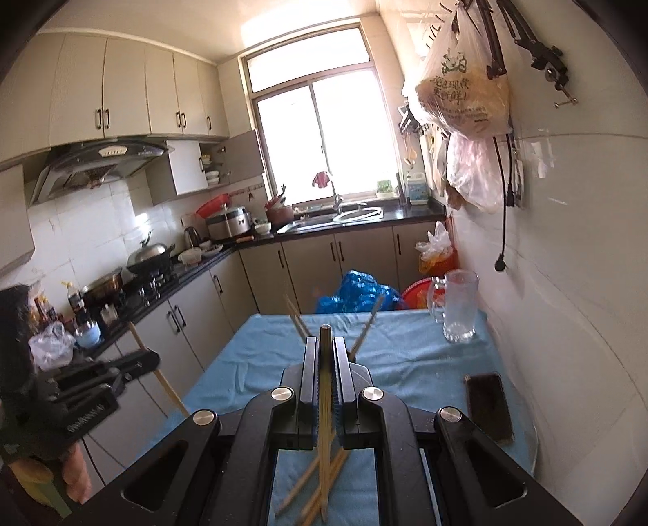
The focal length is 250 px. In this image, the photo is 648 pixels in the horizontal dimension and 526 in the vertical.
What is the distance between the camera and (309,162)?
2064 mm

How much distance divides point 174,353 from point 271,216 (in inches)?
50.45

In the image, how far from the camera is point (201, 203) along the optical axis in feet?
6.89

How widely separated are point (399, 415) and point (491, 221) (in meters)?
0.83

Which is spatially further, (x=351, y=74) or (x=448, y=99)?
(x=351, y=74)

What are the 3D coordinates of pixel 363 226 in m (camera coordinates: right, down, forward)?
(0.238, -0.225, 1.512)

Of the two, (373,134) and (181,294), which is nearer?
(181,294)

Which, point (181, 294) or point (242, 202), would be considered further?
point (242, 202)

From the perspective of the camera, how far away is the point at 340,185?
6.791ft

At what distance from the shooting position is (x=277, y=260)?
173.0 centimetres

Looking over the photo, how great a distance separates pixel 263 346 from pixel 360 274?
23.07 inches

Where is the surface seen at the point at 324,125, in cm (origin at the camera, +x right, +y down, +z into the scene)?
(0.5, -118.1, 191.8)

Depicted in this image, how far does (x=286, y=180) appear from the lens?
2166 millimetres

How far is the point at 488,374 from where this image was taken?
37.6 centimetres

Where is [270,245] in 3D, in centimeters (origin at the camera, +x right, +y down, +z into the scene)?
(-36.6, -12.0, 170.0)

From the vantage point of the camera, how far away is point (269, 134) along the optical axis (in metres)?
2.04

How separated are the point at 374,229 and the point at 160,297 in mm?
1268

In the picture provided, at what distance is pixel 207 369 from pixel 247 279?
4.314 ft

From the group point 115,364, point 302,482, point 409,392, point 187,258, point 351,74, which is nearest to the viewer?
point 115,364

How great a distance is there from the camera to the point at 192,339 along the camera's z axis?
4.005 ft

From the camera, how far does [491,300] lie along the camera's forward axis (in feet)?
2.44

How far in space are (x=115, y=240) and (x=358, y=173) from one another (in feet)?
6.29

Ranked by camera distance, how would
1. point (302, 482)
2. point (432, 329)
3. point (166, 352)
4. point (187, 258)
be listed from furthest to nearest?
point (187, 258) > point (166, 352) > point (432, 329) > point (302, 482)
